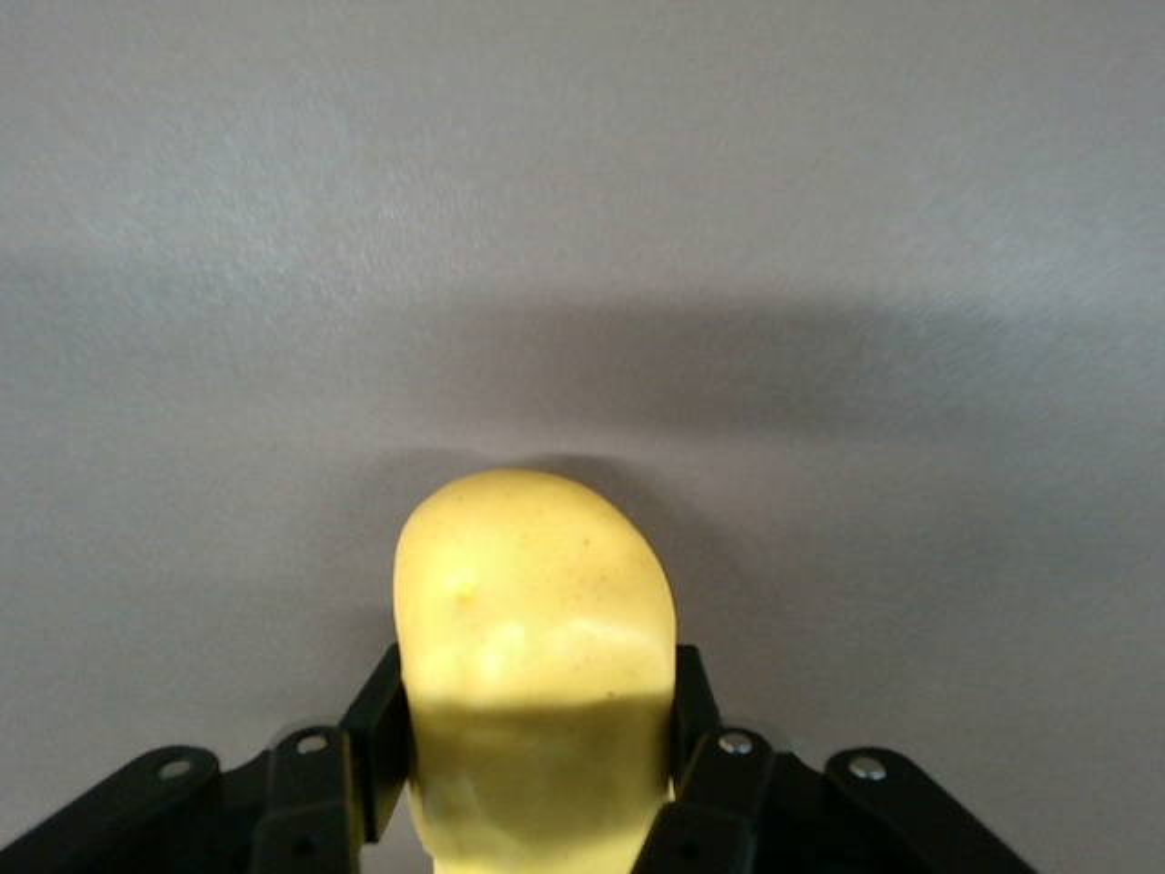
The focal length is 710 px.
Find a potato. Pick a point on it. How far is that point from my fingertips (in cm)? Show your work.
Where the fingertips would meet: at (543, 711), depth ≈ 16.4 cm
Potato: at (532, 596), depth ≈ 12.8 cm
Forward = object depth - fingertip depth = 12.8 - 16.4 = -3.6 cm
Right of the fingertips ≈ 0.0 cm
Down from the fingertips ≈ -3.5 cm
Total distance = √(forward² + right² + down²) = √((-3.6)² + 0.0² + (-3.5)²) = 5.0 cm
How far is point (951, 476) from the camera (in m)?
0.166
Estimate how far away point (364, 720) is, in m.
0.127
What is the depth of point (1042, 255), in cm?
15.6
